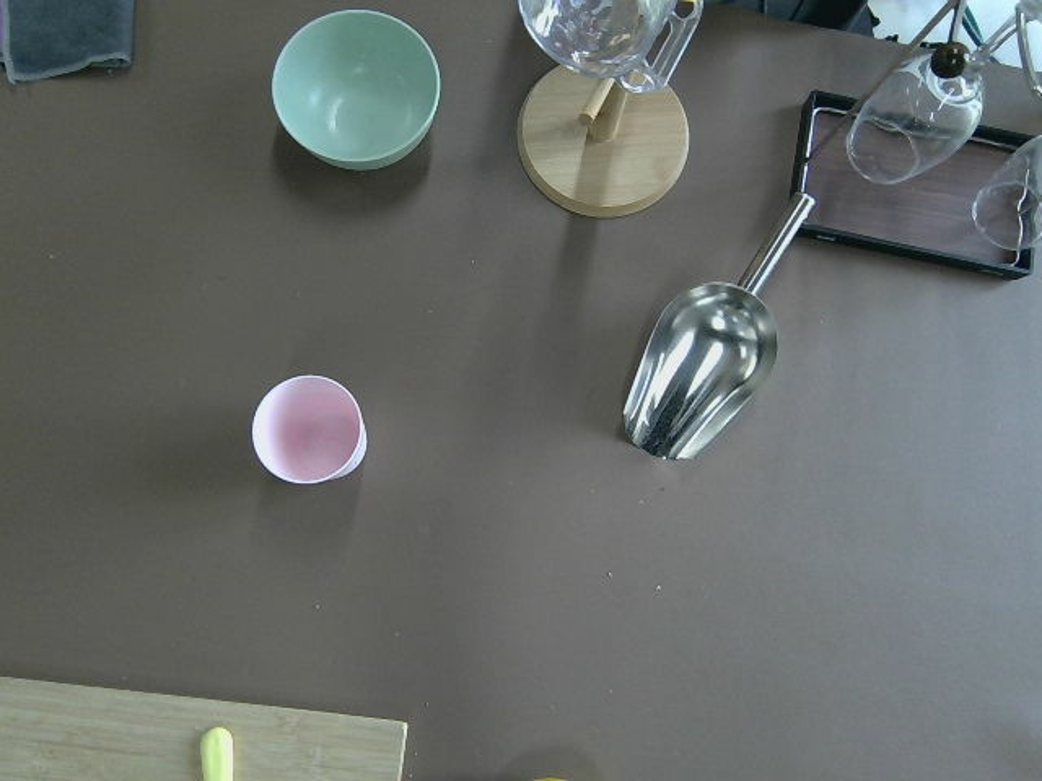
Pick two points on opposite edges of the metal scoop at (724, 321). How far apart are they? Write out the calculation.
Physical span: about 8.7 cm
Endpoints: (688, 291), (773, 362)
Span in pixels = sqrt((773 - 688)^2 + (362 - 291)^2) = 111 px
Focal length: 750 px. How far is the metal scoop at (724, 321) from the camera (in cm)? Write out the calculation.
Distance from the camera = focal length * physical span / span in pixels = 750 * 8.7 / 111 = 58.8 cm
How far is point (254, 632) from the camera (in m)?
0.578
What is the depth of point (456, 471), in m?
0.606
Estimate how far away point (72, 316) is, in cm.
61.8
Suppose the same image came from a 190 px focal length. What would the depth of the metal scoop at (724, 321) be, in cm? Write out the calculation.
Distance from the camera = focal length * physical span / span in pixels = 190 * 8.7 / 111 = 14.9 cm
